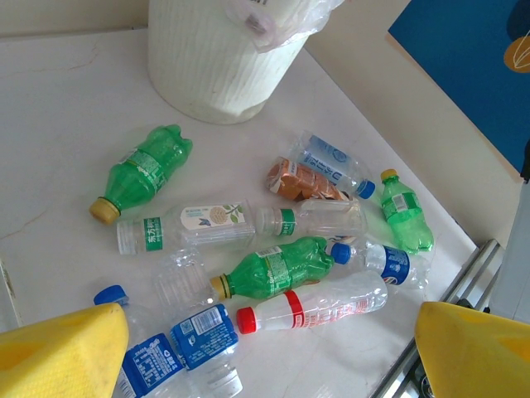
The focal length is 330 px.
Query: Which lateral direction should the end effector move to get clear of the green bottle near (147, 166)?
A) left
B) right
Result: B
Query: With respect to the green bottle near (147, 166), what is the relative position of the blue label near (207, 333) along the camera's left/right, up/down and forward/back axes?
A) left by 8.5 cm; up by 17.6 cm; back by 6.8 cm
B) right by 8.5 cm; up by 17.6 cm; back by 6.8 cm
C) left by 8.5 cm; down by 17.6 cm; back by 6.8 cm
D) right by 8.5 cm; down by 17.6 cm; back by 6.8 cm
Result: D
